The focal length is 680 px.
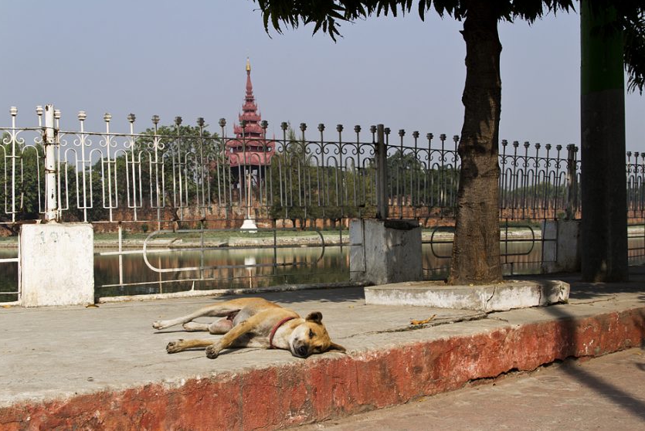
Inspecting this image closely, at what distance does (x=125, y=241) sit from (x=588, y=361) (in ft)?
31.3

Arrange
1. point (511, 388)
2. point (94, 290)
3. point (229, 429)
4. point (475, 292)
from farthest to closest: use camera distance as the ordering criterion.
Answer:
1. point (94, 290)
2. point (475, 292)
3. point (511, 388)
4. point (229, 429)

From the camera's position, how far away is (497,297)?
6.68 m

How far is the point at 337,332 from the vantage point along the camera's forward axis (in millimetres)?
5513

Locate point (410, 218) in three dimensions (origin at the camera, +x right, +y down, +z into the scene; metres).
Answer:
(1.46, 0.04, 11.32)

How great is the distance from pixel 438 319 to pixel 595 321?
1741 millimetres

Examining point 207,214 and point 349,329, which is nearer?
point 349,329

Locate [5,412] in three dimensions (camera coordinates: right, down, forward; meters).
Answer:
(-1.54, 0.95, 3.32)

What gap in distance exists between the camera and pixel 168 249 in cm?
976

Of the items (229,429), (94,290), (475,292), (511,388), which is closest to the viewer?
(229,429)

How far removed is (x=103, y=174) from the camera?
9066mm

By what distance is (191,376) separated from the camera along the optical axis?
396cm

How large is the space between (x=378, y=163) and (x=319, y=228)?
1.42 metres

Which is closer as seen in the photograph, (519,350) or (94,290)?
(519,350)

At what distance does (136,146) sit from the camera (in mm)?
9316

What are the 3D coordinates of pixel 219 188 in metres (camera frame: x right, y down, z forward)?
(-1.47, -0.38, 9.83)

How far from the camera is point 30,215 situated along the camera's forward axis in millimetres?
8652

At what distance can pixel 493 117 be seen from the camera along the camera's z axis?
7.33 m

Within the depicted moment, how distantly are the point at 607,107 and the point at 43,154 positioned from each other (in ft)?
26.0

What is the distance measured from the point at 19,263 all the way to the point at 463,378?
566cm

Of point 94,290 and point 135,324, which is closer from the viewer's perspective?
point 135,324

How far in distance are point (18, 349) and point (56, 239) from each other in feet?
12.4

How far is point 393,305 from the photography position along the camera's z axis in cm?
727
